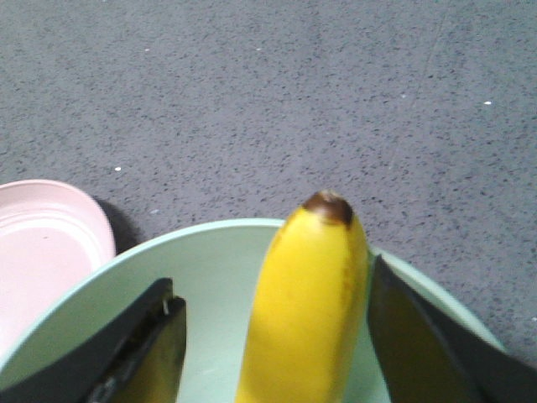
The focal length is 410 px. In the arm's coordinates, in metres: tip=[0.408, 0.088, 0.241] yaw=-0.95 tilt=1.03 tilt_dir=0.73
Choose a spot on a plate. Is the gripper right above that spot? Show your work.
Plate: at (56, 238)
Going straight down, the gripper lands at: (287, 328)
Gap right in the picture ≈ -0.187 m
Gap up in the picture ≈ 0.117 m
Picture right, in the arm's axes = (cos(yaw), sin(yaw)) = (cos(-0.95), sin(-0.95)) = (0.582, -0.813)
Picture up, in the arm's axes = (-sin(yaw), cos(yaw)) = (0.813, 0.582)
Move = gap right · picture right + gap up · picture up = -0.187 · (0.582, -0.813) + 0.117 · (0.813, 0.582) = (-0.014, 0.220) m
Target = tip + move = (0.408, 0.088) + (-0.014, 0.220) = (0.394, 0.308) m
Length of the move = √((-0.014)² + 0.220²) = 0.220 m
Lined up (within 0.02 m)? 0.220 ≥ 0.02, so no
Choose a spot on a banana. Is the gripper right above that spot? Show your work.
Banana: at (308, 308)
Going straight down, the gripper lands at: (287, 328)
Gap right in the picture ≈ 0.007 m
Gap up in the picture ≈ 0.005 m
Picture right, in the arm's axes = (cos(yaw), sin(yaw)) = (cos(-0.95), sin(-0.95)) = (0.582, -0.813)
Picture up, in the arm's axes = (-sin(yaw), cos(yaw)) = (0.813, 0.582)
Move = gap right · picture right + gap up · picture up = 0.007 · (0.582, -0.813) + 0.005 · (0.813, 0.582) = (0.008, -0.003) m
Target = tip + move = (0.408, 0.088) + (0.008, -0.003) = (0.416, 0.085) m
Length of the move = √(0.008² + (-0.003)²) = 0.009 m
Lined up (within 0.02 m)? 0.009 < 0.02, so yes
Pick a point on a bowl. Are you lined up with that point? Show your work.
Bowl: at (213, 259)
Going straight down, the gripper lands at: (287, 328)
Gap right in the picture ≈ -0.037 m
Gap up in the picture ≈ 0.043 m
Picture right, in the arm's axes = (cos(yaw), sin(yaw)) = (cos(-0.95), sin(-0.95)) = (0.582, -0.813)
Picture up, in the arm's axes = (-sin(yaw), cos(yaw)) = (0.813, 0.582)
Move = gap right · picture right + gap up · picture up = -0.037 · (0.582, -0.813) + 0.043 · (0.813, 0.582) = (0.013, 0.055) m
Target = tip + move = (0.408, 0.088) + (0.013, 0.055) = (0.421, 0.143) m
Length of the move = √(0.013² + 0.055²) = 0.057 m
Lined up (within 0.02 m)? 0.057 ≥ 0.02, so no
